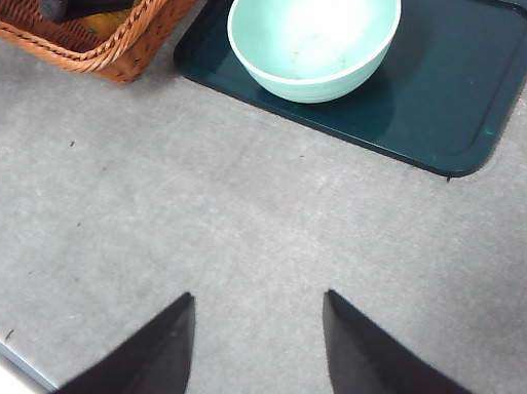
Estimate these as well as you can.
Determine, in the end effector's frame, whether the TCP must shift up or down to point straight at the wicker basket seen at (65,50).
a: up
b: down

a

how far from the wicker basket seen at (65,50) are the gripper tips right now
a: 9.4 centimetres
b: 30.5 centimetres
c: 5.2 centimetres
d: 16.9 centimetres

b

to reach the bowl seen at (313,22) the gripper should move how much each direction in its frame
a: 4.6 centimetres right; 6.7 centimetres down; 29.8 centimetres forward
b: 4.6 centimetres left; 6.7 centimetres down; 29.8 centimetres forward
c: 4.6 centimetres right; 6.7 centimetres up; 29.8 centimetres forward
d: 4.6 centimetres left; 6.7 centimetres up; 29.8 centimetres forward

c

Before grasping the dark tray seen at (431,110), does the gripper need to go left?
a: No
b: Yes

a

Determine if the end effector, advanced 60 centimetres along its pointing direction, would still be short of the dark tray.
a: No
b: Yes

a

